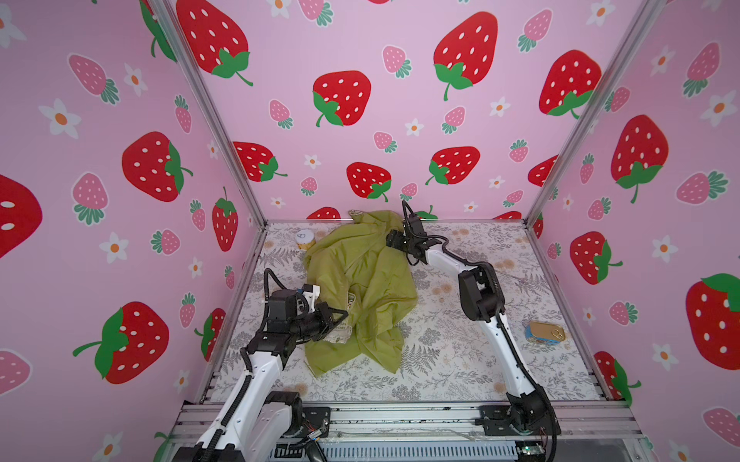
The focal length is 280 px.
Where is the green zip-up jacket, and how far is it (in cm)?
(359, 265), 105.2 cm
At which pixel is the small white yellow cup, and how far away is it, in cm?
(304, 238), 111.2 cm
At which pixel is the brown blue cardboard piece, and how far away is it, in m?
(546, 333), 0.880 m
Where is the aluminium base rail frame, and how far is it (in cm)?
(581, 420), 77.3 cm
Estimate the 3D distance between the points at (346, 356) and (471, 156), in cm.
82.4
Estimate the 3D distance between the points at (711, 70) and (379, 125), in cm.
78.0
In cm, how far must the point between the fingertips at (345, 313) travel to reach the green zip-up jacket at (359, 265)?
27.8
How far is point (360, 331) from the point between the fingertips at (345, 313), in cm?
11.2
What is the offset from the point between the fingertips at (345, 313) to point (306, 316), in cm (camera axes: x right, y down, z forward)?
-8.6, -1.4, -9.3
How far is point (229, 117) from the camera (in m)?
0.92
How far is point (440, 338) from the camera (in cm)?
91.0
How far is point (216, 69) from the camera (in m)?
0.81
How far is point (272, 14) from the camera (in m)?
0.72
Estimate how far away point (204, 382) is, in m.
0.87
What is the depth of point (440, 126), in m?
0.95
